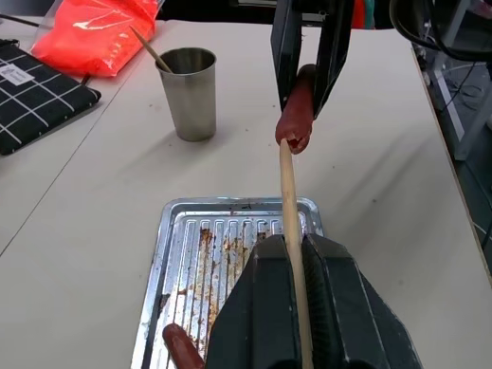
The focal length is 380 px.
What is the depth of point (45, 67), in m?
0.500
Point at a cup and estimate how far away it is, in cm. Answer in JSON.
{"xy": [190, 94], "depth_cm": 37.2}
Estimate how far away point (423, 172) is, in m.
0.383
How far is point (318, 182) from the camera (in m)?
0.370
